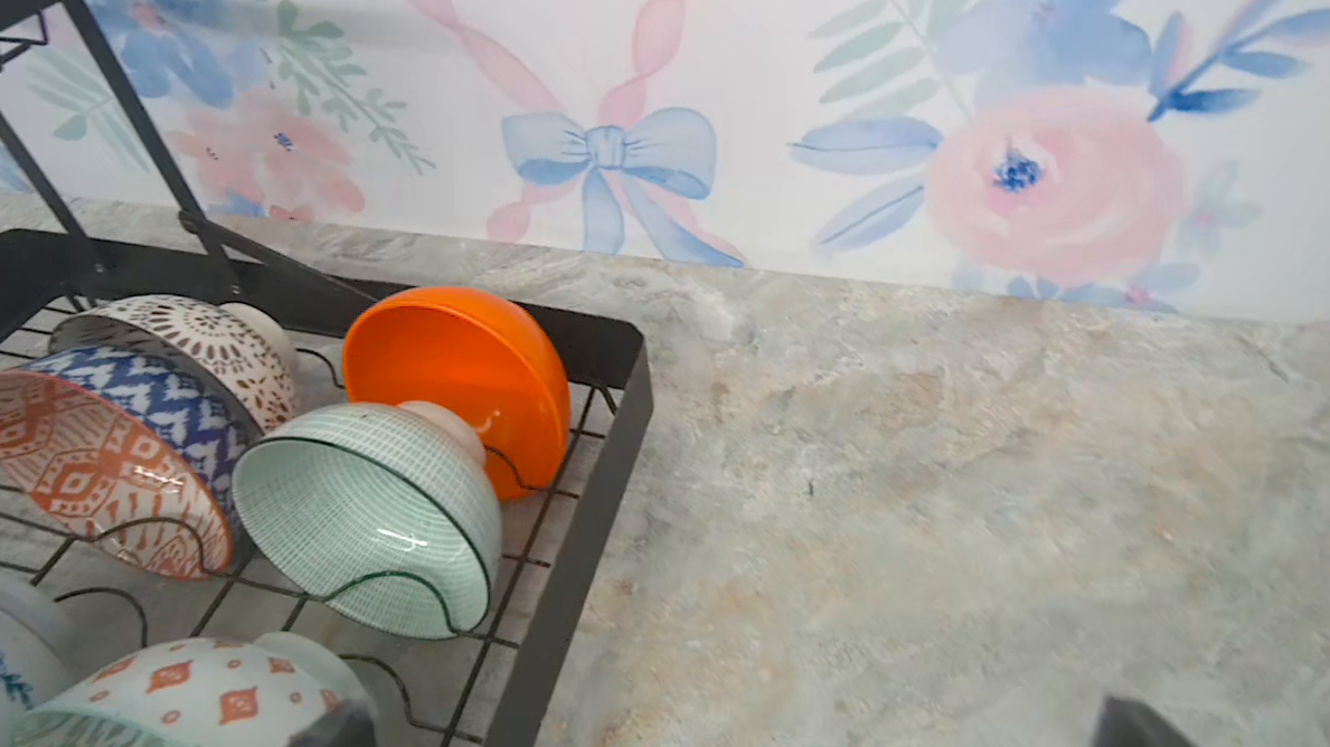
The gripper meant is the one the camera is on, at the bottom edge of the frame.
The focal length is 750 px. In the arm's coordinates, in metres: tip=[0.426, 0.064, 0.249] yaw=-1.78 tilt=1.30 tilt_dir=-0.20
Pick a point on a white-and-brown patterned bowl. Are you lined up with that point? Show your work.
White-and-brown patterned bowl: pixel (187, 337)
Spot straight below the gripper: below the image
Offset right in the image: about -0.237 m
Offset up in the image: about 0.200 m
Image right, in the arm's axes = (cos(yaw), sin(yaw)) = (cos(-1.78), sin(-1.78)) = (-0.208, -0.978)
Image up, in the arm's axes = (-sin(yaw), cos(yaw)) = (0.978, -0.208)
Move = offset right * image right + offset up * image up = -0.237 * (-0.208, -0.978) + 0.200 * (0.978, -0.208) = (0.245, 0.190) m
Target = tip + move = (0.426, 0.064) + (0.245, 0.190) = (0.671, 0.254) m
Distance to move = sqrt(0.245^2 + 0.190^2) = 0.310 m
Lined up (within 0.02 m)? 0.310 >= 0.02, so no
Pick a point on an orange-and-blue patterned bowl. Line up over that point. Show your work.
Orange-and-blue patterned bowl: pixel (105, 462)
Spot straight below the gripper: below the image
Offset right in the image: about -0.311 m
Offset up in the image: about 0.194 m
Image right, in the arm's axes = (cos(yaw), sin(yaw)) = (cos(-1.78), sin(-1.78)) = (-0.208, -0.978)
Image up, in the arm's axes = (-sin(yaw), cos(yaw)) = (0.978, -0.208)
Move = offset right * image right + offset up * image up = -0.311 * (-0.208, -0.978) + 0.194 * (0.978, -0.208) = (0.254, 0.264) m
Target = tip + move = (0.426, 0.064) + (0.254, 0.264) = (0.680, 0.328) m
Distance to move = sqrt(0.254^2 + 0.264^2) = 0.366 m
Lined up before the move (within 0.02 m)? 0.366 >= 0.02, so no
